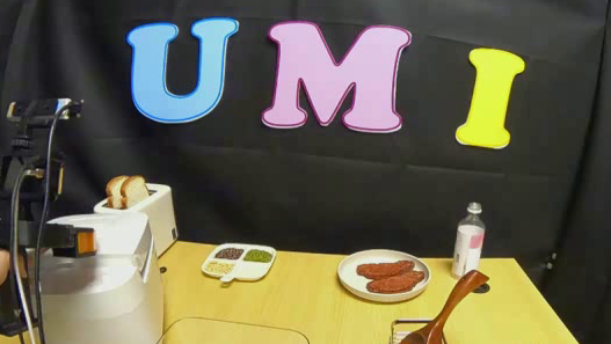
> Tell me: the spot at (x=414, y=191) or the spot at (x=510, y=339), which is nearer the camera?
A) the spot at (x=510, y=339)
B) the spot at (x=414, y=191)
A)
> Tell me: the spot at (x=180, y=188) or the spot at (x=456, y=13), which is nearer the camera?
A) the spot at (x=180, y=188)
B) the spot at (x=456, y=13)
B)
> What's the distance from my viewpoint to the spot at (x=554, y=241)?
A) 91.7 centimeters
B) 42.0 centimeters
A)
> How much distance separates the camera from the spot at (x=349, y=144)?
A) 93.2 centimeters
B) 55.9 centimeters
A)
